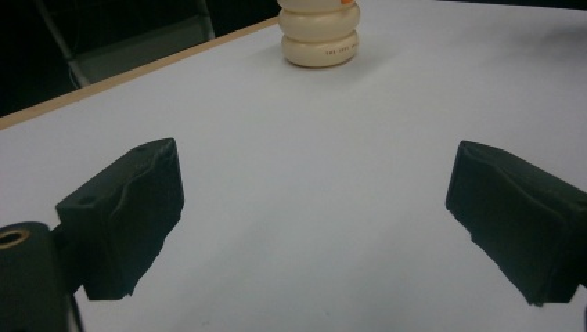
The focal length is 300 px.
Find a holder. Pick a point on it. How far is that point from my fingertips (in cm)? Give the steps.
Where the fingertips would meet: at (320, 171), depth ≈ 11.2 cm
Holder: at (319, 33), depth ≈ 35.4 cm
Forward = object depth − fingertip depth = 35.4 − 11.2 = 24.2 cm
Right of the fingertips ≈ 2.0 cm
Down from the fingertips ≈ -15.8 cm
Straight-line distance = √(forward² + right² + down²) = √(24.2² + 2.0² + (-15.8)²) = 29.0 cm
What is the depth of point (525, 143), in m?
0.243
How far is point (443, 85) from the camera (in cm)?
33.0
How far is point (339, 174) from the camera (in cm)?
23.2
